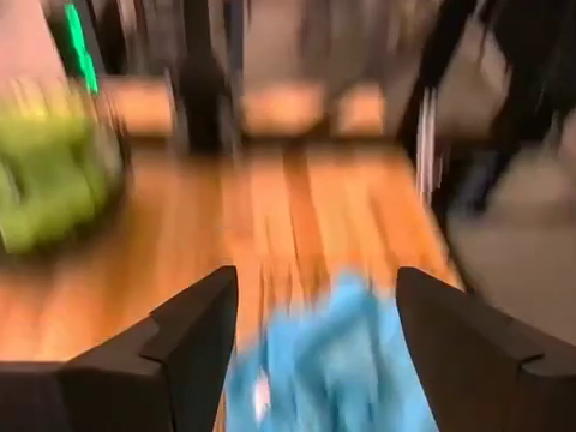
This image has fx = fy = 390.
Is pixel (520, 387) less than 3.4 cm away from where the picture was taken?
No
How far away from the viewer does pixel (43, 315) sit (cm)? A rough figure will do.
46 cm
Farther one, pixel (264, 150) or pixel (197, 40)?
Pixel (264, 150)
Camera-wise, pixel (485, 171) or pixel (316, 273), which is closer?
Pixel (316, 273)
